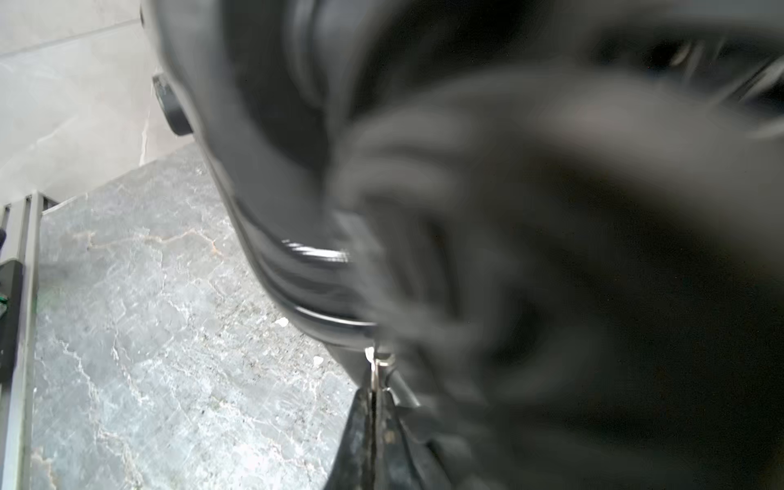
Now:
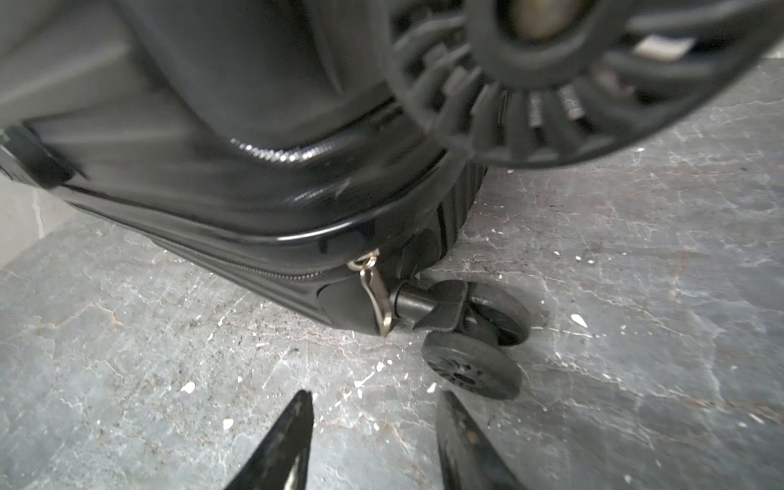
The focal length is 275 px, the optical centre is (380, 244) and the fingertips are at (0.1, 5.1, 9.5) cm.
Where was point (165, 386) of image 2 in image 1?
[262, 315]
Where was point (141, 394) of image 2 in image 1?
[240, 316]
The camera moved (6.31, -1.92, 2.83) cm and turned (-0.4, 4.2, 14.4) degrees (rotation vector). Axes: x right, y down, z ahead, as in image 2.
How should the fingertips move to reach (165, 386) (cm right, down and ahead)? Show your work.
Match in image 1: (262, 315)
Lens distortion: small
Corrected for the turn = (262, 315) rotated by (0.4, -4.2, -14.4) degrees = (260, 346)
Shift in x = 260 - 165 = 95 px
Pixels from centre = 260 - 380 = -120 px
Depth = (focal length · move right - pixels from centre · move ahead) / shift = (275 · 6.31 - (-120) · 2.83) / 95 = (1735.25 - (-339.6)) / 95 = 2074.85 / 95 = 21.8 cm
Right of the camera ≈ -17.0 cm
Down from the camera ≈ 10.5 cm
From the fingertips = (right, down, depth) - fingertips = (-17.0, 10.5, 21.8) - (0.1, 5.1, 9.5) = (-17.1, 5.4, 12.3) cm
Between the fingers? no
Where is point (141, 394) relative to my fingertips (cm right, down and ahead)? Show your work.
Match in image 1: (240, 316)
Lens distortion: small
Corrected for the turn = (240, 316) rotated by (0.4, -4.2, -14.4) degrees = (237, 353)
Shift in x = 237 - 141 = 96 px
Pixels from centre = 237 - 380 = -143 px
Depth = (focal length · move right - pixels from centre · move ahead) / shift = (275 · 6.31 - (-143) · 2.83) / 96 = (1735.25 - (-404.69)) / 96 = 2139.94 / 96 = 22.3 cm
Right of the camera ≈ -19.4 cm
Down from the camera ≈ 11.4 cm
From the fingertips = (right, down, depth) - fingertips = (-19.4, 11.4, 22.3) - (0.1, 5.1, 9.5) = (-19.5, 6.3, 12.8) cm
Between the fingers? no
